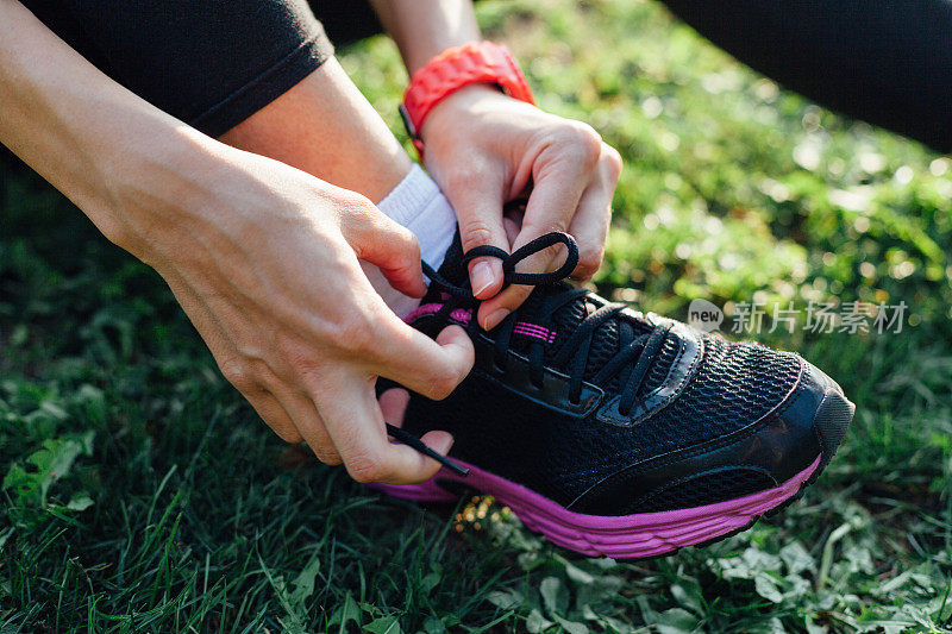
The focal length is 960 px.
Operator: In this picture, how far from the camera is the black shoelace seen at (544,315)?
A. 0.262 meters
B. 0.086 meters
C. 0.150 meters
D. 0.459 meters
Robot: D.
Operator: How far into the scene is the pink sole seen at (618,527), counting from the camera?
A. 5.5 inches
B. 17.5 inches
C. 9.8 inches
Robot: B.
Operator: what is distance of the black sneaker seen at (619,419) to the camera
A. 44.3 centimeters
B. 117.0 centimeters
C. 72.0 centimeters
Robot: A.
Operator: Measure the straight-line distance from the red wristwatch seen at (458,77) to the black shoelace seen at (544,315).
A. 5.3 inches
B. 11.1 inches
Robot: A.
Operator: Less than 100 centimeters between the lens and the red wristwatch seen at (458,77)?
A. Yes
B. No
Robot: A.
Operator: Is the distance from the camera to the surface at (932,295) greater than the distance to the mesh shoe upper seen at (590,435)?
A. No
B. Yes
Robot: B.
